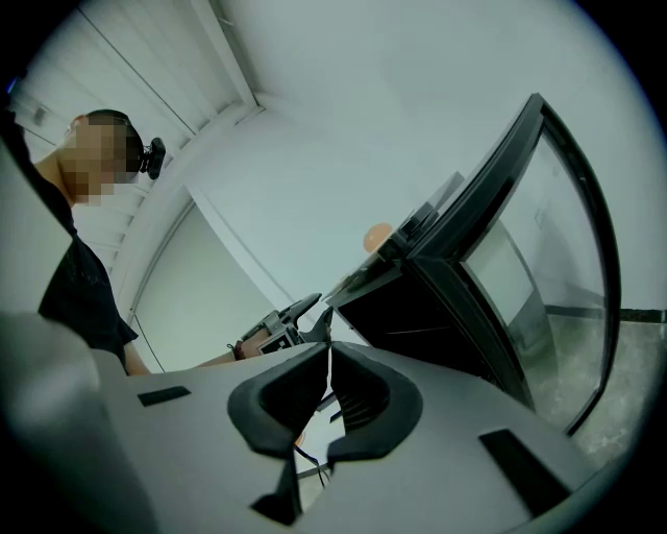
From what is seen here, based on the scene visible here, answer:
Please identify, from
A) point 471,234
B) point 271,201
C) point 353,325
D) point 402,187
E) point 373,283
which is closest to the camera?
point 471,234

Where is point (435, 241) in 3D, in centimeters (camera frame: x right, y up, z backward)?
(7.0, 1.6, -9.6)

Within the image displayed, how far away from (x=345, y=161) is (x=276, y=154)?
52.2 centimetres

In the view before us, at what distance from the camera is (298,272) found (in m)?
0.888

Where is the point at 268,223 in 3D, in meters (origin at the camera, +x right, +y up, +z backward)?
(-0.403, 0.257, -0.938)

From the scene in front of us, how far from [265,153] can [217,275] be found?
1007 mm

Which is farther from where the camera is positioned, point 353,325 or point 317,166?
point 317,166

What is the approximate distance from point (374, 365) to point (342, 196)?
3.116 feet

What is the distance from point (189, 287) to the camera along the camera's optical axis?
1.075 m

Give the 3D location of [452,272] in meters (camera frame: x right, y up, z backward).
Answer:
(0.085, -0.006, -0.095)

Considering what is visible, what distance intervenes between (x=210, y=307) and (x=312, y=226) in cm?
100.9

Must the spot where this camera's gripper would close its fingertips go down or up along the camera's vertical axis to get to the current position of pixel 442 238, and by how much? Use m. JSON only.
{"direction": "up", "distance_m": 0.071}

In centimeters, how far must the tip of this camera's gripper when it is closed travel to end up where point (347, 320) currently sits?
35.2

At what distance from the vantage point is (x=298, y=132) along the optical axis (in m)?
1.003

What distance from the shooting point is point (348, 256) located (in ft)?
2.838

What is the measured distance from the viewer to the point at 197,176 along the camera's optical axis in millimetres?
1078

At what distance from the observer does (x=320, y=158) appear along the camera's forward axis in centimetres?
94.8

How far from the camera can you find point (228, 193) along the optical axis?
1005mm

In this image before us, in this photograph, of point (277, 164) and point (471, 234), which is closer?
point (471, 234)

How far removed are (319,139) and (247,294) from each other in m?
1.224

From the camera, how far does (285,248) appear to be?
2.984 feet

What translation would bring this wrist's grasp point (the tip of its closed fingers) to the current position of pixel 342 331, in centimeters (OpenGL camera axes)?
(6.3, -31.8, -72.8)

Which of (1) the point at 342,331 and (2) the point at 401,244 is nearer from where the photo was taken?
(2) the point at 401,244

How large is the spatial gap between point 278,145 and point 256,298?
1149mm

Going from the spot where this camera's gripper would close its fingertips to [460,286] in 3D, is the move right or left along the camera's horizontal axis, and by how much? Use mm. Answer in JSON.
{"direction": "right", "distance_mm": 98}

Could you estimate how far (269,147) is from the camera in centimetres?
101.6

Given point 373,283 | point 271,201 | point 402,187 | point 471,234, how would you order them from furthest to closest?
point 271,201, point 402,187, point 373,283, point 471,234
